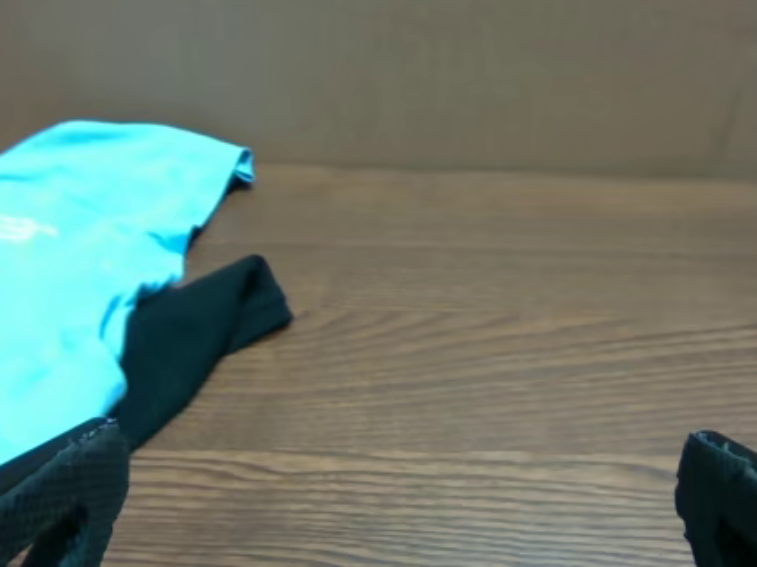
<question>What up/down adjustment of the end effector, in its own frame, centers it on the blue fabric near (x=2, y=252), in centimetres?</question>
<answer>10.7 down</answer>
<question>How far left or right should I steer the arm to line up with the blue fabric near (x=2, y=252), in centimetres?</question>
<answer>28.1 left</answer>
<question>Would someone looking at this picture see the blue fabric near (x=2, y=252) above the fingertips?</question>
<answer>yes</answer>
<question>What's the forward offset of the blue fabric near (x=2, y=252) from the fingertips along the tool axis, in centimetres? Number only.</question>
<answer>28.6</answer>
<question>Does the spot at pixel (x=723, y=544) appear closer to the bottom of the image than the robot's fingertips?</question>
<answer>yes</answer>
